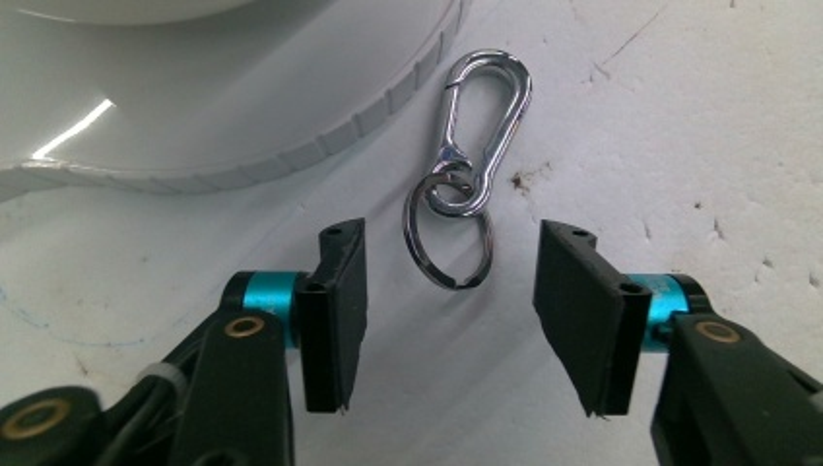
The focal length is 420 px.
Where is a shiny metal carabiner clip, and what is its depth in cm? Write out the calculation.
Pixel: (492, 63)
Endpoints: (456, 216), (498, 50)
Apparent span = sqrt((498 - 456)^2 + (216 - 50)^2) = 171 px
Real span ≈ 4.8 cm
Distance from the camera = focal length * real span / apparent span = 420 * 4.8 / 171 = 11.8 cm
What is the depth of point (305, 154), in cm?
10.8
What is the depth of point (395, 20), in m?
0.105
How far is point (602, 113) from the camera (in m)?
0.117
